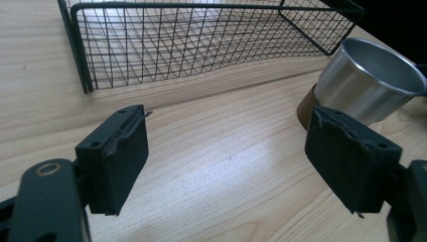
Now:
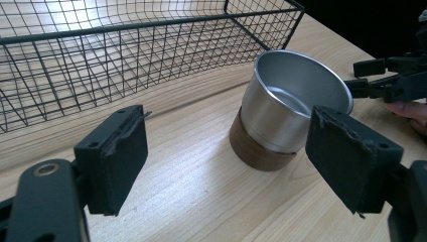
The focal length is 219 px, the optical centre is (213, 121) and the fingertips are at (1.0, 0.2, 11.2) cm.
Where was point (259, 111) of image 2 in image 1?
[343, 83]
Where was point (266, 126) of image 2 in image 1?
[345, 97]
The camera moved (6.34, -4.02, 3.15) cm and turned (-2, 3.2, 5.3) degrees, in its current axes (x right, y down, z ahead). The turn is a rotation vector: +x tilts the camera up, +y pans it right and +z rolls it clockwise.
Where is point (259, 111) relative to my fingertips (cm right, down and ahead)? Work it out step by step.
In image 1: (343, 83)
Lens distortion: small
Without the rotation = (343, 83) rotated by (2, -3.2, -5.3) degrees = (324, 65)
Shift in x = 324 − 259 = 65 px
Pixels from centre = 324 − 213 = 111 px
Depth = (focal length × move right − pixels from centre × move ahead) / shift = (219 × 6.34 − 111 × 3.15) / 65 = (1388.46 − 349.65) / 65 = 1038.81 / 65 = 16.0 cm
Right of the camera = (x − centre x) × depth / focal length = (259 − 213) × 16.0 / 219 = 3.4 cm
Down from the camera = (y − centre y) × depth / focal length = (111 − 121) × 16.0 / 219 = -0.7 cm
From the fingertips = (right, down, depth) − fingertips = (3.4, -0.7, 16.0) − (1.0, 0.2, 11.2) = (2.4, -0.9, 4.8) cm
Between the fingers? no
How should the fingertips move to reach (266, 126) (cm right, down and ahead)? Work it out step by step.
In image 1: (345, 97)
Lens distortion: small
Without the rotation = (345, 97) rotated by (2, -3.2, -5.3) degrees = (326, 79)
Shift in x = 326 − 266 = 60 px
Pixels from centre = 326 − 213 = 113 px
Depth = (focal length × move right − pixels from centre × move ahead) / shift = (219 × 6.34 − 113 × 3.15) / 60 = (1388.46 − 355.95) / 60 = 1032.51 / 60 = 17.2 cm
Right of the camera = (x − centre x) × depth / focal length = (266 − 213) × 17.2 / 219 = 4.2 cm
Down from the camera = (y − centre y) × depth / focal length = (126 − 121) × 17.2 / 219 = 0.4 cm
From the fingertips = (right, down, depth) − fingertips = (4.2, 0.4, 17.2) − (1.0, 0.2, 11.2) = (3.2, 0.2, 6.0) cm
Between the fingers? no
